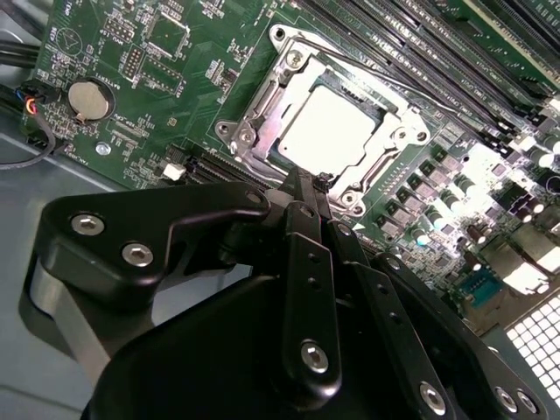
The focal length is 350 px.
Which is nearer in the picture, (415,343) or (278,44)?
(415,343)

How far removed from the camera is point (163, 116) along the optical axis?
0.19 m

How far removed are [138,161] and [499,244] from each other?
231 millimetres

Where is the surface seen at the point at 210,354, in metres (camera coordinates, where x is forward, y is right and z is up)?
(0.063, -0.013, -0.027)

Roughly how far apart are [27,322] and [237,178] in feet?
0.45

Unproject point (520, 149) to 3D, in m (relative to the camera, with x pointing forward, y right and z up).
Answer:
(0.179, 0.126, 0.031)

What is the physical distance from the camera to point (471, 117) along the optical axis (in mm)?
187

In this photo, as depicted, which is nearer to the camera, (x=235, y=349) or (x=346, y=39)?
(x=235, y=349)

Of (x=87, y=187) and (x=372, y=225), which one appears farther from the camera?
(x=372, y=225)

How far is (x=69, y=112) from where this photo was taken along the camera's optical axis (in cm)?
18.5

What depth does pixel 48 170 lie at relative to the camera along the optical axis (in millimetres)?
185

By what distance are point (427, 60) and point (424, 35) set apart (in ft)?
0.04

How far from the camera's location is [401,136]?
0.19m

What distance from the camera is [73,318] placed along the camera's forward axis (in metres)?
0.07

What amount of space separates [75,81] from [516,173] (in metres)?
0.25

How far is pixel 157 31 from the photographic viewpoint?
6.56 inches

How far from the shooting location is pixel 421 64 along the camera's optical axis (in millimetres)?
171

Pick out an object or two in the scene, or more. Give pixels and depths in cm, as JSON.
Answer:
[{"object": "coin battery", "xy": [90, 98], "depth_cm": 17.6}, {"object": "thin lever rod", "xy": [396, 82], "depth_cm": 17.7}, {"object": "cpu cover", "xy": [262, 115], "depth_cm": 18.0}]
